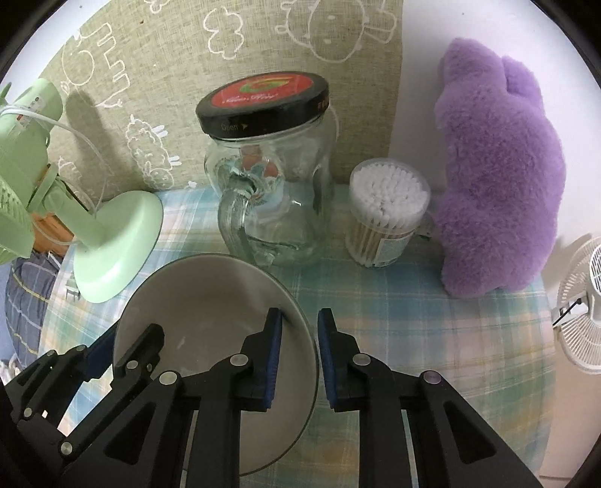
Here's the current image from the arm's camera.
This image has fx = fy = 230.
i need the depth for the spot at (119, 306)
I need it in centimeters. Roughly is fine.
~20 centimeters
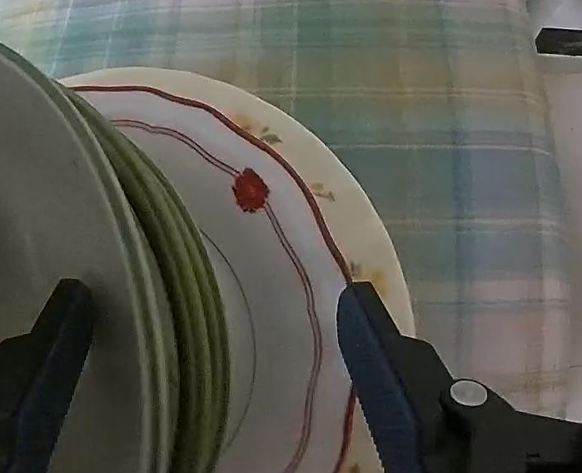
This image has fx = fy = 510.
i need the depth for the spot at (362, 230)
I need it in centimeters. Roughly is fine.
~15 centimeters
